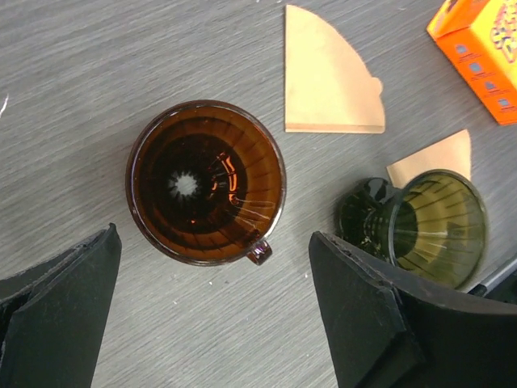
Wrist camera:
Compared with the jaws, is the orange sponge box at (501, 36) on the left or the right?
Right.
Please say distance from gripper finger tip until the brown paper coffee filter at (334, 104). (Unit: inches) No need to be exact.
About 10 in.
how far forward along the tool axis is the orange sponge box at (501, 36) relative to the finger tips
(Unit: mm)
Approx. 266 mm.
